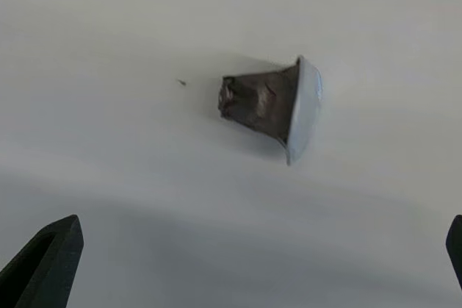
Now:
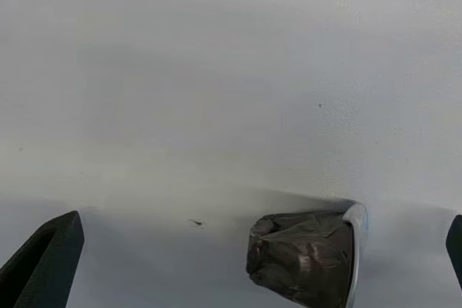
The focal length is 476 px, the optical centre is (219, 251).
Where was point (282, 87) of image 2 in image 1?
out of view
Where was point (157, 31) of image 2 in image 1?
out of view
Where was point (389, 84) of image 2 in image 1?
out of view
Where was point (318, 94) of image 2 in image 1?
out of view
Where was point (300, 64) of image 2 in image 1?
out of view
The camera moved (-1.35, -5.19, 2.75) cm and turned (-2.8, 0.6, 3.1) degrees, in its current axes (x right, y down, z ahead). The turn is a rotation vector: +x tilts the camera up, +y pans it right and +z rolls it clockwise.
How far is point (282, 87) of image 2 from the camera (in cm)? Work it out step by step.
In image 1: out of view, so can't triangulate
Depth ≈ 10.8 cm
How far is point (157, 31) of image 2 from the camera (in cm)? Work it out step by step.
In image 1: out of view, so can't triangulate
Depth ≈ 10.3 cm
